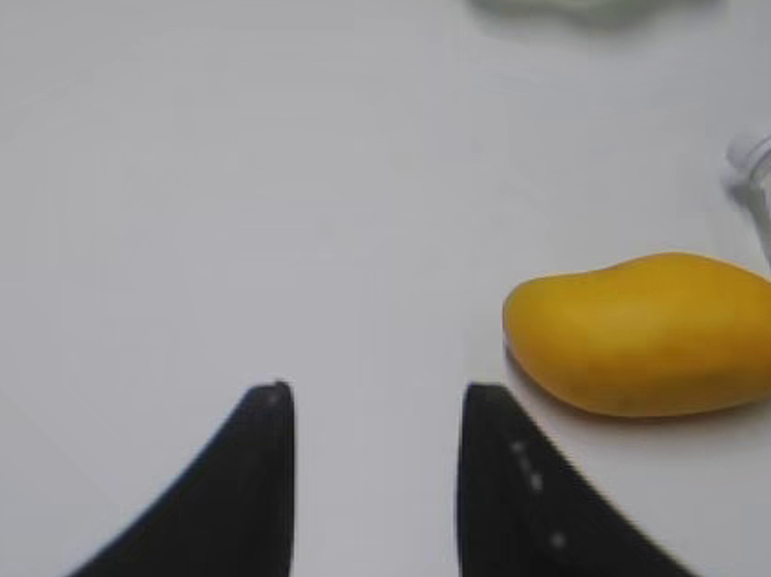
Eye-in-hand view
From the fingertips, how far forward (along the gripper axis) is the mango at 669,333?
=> 20.6 cm
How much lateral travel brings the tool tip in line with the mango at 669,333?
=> 11.6 cm to the right
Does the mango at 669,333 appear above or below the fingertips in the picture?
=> above
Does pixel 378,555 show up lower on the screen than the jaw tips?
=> yes
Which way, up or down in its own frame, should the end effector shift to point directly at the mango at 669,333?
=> down
